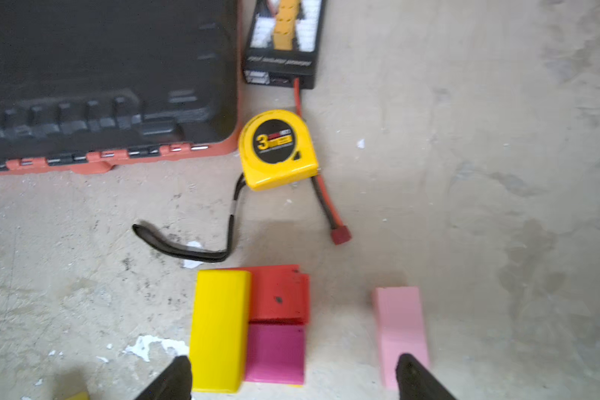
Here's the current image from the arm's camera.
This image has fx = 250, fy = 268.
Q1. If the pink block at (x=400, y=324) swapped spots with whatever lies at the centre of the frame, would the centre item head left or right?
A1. Right.

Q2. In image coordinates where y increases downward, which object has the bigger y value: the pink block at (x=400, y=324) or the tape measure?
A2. The pink block.

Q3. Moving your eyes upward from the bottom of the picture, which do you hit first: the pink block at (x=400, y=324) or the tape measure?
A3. The pink block.

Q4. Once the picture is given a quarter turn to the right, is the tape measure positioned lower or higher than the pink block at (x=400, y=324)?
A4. Higher.

